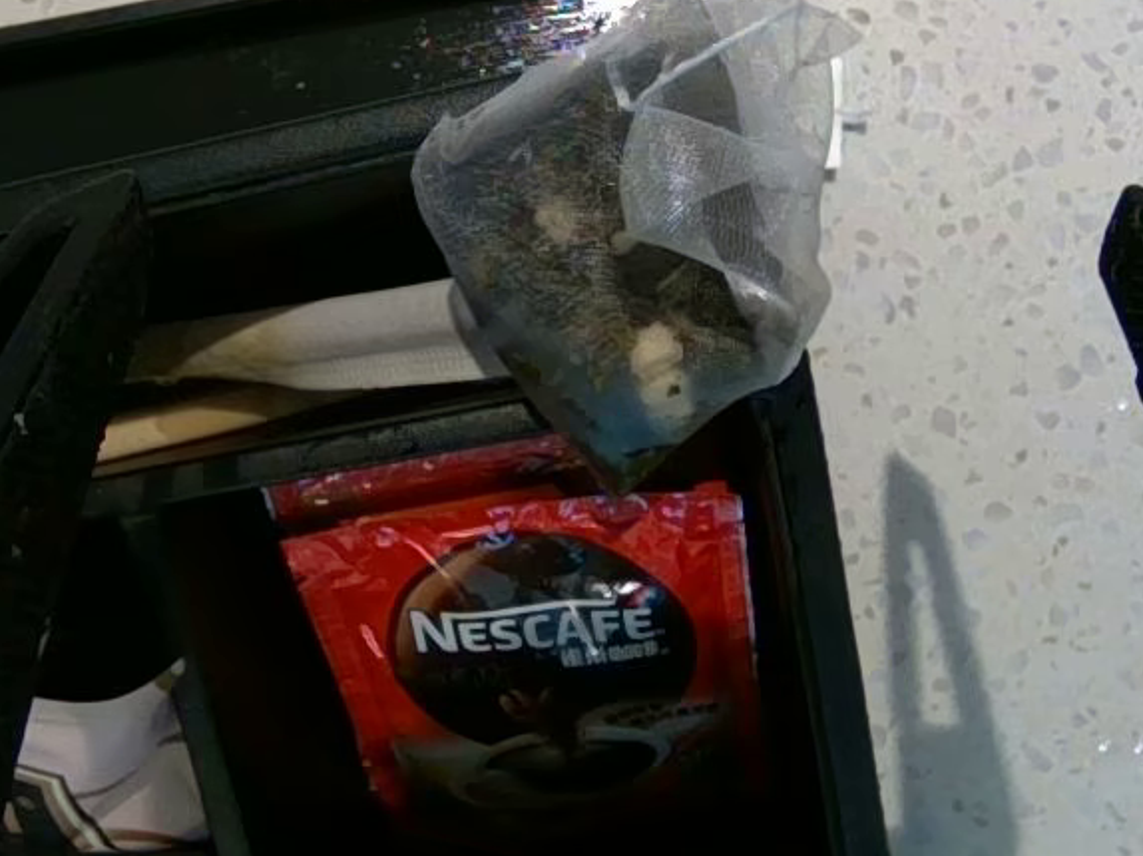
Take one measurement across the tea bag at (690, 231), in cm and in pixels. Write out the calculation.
Actual size: about 3.9 cm
Endpoints: (576, 49), (784, 379)
Apparent size = sqrt((784 - 576)^2 + (379 - 49)^2) = 390 px
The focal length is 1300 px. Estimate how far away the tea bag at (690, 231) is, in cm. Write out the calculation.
Distance from the camera = focal length * actual size / apparent size = 1300 * 3.9 / 390 = 13.0 cm
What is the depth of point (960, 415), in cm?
22.7
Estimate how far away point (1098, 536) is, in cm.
22.4
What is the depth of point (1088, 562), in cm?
22.4
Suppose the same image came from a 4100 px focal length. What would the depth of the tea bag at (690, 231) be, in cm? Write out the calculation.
Distance from the camera = focal length * actual size / apparent size = 4100 * 3.9 / 390 = 41.0 cm
